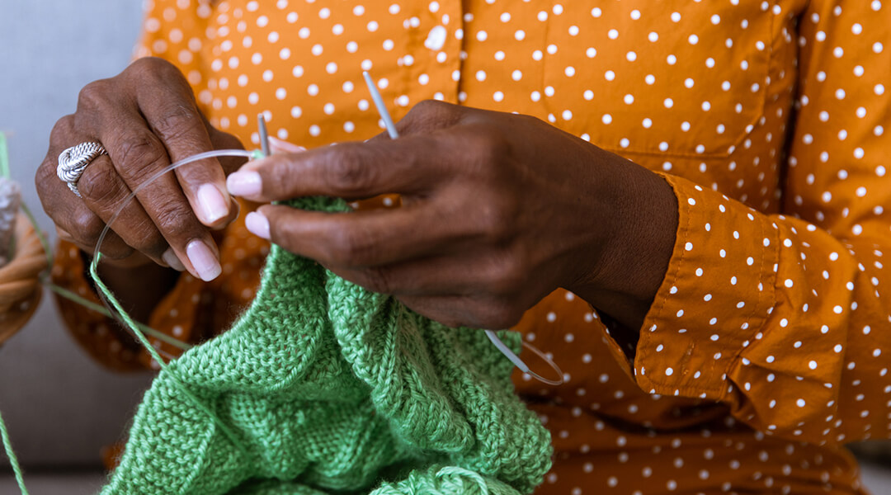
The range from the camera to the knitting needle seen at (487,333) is 34.5cm.
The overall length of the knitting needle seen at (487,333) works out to 13.9cm.
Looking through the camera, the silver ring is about 35.2cm away.
